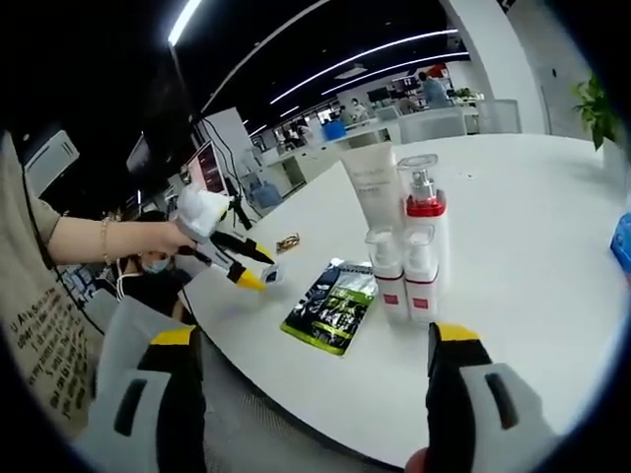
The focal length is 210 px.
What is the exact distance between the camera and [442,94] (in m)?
2.481

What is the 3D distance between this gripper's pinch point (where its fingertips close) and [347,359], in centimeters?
11.6

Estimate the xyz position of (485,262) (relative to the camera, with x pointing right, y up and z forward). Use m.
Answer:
(0.236, -0.037, 0.212)

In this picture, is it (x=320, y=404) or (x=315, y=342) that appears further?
(x=315, y=342)

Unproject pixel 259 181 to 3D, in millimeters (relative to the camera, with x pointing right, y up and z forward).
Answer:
(-1024, 1023, 3752)

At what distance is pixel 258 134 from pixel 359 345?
19.431ft

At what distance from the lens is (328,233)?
476 millimetres

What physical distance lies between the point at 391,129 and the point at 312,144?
52.42 inches

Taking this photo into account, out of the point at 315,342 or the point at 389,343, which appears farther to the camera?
the point at 315,342

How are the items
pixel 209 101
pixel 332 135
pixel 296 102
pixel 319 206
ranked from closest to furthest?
pixel 319 206 < pixel 332 135 < pixel 209 101 < pixel 296 102

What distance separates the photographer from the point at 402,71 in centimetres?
364.5

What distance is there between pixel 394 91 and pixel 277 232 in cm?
487.8

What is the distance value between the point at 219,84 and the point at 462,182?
4176 mm

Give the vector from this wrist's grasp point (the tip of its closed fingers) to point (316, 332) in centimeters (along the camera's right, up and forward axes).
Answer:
(-0.7, -7.2, 12.4)

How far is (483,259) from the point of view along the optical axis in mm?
217

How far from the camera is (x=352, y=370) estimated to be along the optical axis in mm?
188

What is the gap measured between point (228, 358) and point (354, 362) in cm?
19.9

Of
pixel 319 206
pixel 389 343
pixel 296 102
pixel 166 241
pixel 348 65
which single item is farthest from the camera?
pixel 296 102

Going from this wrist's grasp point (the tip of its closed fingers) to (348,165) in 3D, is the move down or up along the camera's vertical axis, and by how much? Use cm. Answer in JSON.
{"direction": "up", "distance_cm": 12.8}

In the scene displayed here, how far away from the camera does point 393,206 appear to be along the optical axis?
0.637 ft

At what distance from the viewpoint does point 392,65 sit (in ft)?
11.972

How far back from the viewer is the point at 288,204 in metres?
0.811

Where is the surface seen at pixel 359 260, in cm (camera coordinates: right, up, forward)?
(7.7, -4.2, 34.5)

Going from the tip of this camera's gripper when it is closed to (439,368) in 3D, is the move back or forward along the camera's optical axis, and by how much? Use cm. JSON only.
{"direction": "back", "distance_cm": 6.8}

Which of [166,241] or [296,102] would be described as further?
[296,102]

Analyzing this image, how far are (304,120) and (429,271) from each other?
19.108 feet

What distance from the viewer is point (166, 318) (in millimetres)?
293
